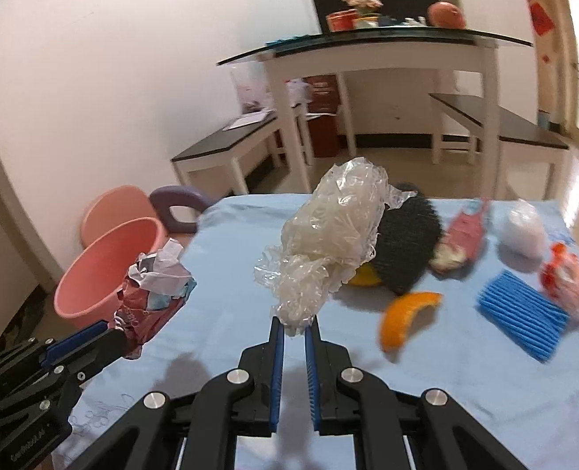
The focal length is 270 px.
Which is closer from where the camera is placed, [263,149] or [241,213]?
[241,213]

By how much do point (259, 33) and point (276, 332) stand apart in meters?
2.074

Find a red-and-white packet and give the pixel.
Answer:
(565, 280)

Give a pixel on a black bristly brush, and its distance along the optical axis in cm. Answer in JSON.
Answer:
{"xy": [408, 244], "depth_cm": 22.5}

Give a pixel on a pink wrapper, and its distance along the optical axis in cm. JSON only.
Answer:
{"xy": [464, 235], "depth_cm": 22.7}

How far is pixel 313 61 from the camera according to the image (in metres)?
0.626

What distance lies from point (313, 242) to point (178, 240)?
0.851 metres

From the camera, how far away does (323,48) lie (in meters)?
0.592

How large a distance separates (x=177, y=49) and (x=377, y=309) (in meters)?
1.372

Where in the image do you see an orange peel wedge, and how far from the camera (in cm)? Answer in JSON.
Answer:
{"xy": [408, 313], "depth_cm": 18.3}

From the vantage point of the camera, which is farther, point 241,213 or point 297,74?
point 297,74

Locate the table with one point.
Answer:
(516, 420)

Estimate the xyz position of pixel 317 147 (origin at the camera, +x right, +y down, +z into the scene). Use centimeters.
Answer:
(19.1, -61.3, 181.4)

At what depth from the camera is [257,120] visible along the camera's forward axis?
1260 mm

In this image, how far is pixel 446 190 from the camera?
48.68 inches

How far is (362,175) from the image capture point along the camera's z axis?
13.3 cm

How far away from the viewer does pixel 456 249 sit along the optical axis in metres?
0.225

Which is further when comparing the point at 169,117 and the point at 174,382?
the point at 169,117

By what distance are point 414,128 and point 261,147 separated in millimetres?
1076

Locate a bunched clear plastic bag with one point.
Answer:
(332, 240)

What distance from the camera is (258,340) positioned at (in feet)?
0.746

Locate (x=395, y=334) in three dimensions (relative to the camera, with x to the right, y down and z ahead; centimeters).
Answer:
(7.8, 7.2, 18.0)

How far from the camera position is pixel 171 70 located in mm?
990
